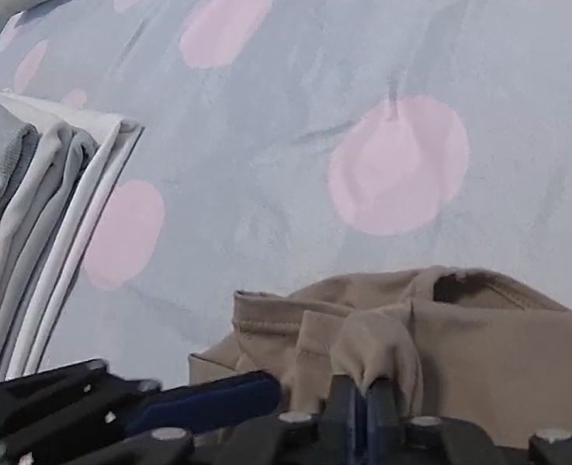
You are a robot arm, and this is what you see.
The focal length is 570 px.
Length of the straight line joining the tan garment seen at column 567, row 383 and pixel column 241, row 85 in millimetres?
250 mm
Camera distance of pixel column 393, row 237 in millimetres?
241 mm
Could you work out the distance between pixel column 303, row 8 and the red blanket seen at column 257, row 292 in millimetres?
Not in this picture
